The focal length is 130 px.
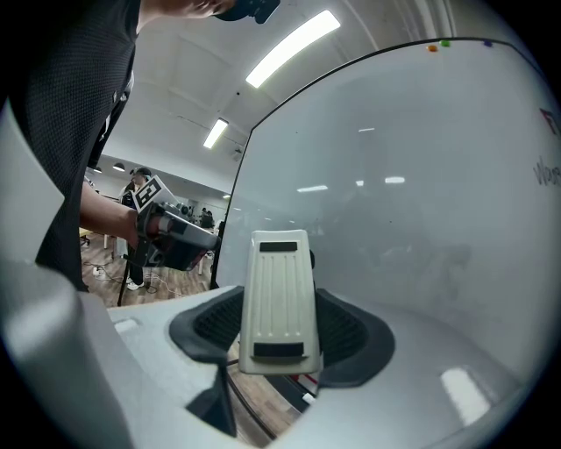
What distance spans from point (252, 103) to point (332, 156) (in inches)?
134.79

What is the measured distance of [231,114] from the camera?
8.769 feet

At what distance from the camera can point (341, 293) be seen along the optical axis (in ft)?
0.600

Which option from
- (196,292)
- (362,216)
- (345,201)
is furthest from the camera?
(196,292)

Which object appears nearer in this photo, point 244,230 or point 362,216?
point 362,216

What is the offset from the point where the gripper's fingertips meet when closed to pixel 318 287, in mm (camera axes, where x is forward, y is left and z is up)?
(107, -71, -58)

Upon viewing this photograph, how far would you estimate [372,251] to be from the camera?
6.55 inches

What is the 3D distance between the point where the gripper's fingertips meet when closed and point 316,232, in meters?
0.158

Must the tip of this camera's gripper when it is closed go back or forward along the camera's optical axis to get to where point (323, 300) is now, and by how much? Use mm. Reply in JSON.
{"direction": "back", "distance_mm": 29}

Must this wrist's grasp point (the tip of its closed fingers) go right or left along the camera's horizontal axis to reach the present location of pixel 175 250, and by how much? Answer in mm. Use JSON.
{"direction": "left", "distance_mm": 157}

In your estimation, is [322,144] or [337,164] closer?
[337,164]

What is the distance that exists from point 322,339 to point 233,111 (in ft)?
13.113

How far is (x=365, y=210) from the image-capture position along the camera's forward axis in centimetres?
18.5

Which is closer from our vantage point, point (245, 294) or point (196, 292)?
point (245, 294)

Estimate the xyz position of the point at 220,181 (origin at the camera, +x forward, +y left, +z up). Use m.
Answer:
(4.331, 2.160, 1.505)

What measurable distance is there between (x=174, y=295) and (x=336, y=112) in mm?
2334

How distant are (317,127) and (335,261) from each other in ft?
1.084

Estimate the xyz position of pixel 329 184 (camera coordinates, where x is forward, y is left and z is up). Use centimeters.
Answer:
(24.4, -9.2, 7.6)

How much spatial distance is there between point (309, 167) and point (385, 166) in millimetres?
160

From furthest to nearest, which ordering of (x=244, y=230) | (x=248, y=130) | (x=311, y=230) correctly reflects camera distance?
(x=248, y=130) > (x=244, y=230) > (x=311, y=230)

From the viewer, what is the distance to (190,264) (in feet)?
0.657

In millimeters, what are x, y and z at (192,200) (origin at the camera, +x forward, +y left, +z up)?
(4354, 3312, 864)

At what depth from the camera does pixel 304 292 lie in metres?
0.089

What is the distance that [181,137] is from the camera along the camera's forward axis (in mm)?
3057

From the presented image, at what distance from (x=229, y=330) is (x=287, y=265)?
0.062 metres

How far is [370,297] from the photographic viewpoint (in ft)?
0.495

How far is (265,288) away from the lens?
9.0cm
